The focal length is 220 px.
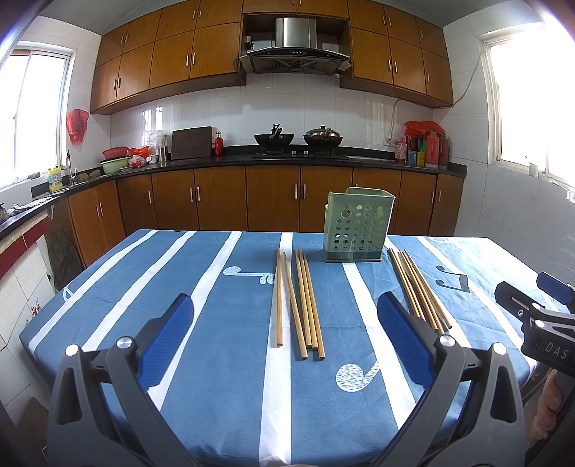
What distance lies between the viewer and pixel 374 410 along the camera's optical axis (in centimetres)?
16.0

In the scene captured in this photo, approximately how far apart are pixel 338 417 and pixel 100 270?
53.1 cm

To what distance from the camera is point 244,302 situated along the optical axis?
333 mm

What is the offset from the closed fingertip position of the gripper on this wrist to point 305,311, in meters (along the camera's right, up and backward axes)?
(0.027, -0.077, -0.177)

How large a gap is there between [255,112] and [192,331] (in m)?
2.060

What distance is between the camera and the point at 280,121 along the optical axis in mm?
1903

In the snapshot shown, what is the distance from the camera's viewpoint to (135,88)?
1.327 metres

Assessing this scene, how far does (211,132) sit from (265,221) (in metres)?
1.056

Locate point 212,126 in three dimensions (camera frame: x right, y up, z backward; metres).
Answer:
(-0.728, 1.052, -1.885)

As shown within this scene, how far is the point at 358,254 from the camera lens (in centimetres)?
45.2

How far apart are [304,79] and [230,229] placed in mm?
1580

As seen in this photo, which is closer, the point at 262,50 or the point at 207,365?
the point at 207,365

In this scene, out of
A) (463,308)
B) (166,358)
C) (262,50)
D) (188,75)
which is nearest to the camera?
(166,358)

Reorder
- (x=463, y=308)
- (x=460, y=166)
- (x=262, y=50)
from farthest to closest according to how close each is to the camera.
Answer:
1. (x=460, y=166)
2. (x=262, y=50)
3. (x=463, y=308)

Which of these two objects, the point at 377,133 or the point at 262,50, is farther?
the point at 377,133

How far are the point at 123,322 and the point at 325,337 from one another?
1.004ft

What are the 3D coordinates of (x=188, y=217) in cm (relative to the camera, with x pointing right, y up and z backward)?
(-76.9, 13.0, -160.6)

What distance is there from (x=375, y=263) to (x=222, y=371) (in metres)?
0.370

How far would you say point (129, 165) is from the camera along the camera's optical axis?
1748 millimetres

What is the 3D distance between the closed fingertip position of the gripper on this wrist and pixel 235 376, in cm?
15.7

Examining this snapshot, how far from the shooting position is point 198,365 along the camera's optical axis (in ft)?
0.701

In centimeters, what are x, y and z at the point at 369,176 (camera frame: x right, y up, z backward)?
(62.9, 44.2, -155.0)

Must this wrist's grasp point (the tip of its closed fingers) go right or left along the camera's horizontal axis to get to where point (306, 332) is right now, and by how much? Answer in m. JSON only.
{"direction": "right", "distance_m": 0.026}

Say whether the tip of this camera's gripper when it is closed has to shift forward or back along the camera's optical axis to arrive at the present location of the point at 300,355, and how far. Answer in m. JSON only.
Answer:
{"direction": "forward", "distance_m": 0.109}

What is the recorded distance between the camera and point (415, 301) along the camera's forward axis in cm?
31.4

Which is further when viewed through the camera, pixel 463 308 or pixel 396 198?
pixel 396 198

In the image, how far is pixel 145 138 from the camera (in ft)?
6.121
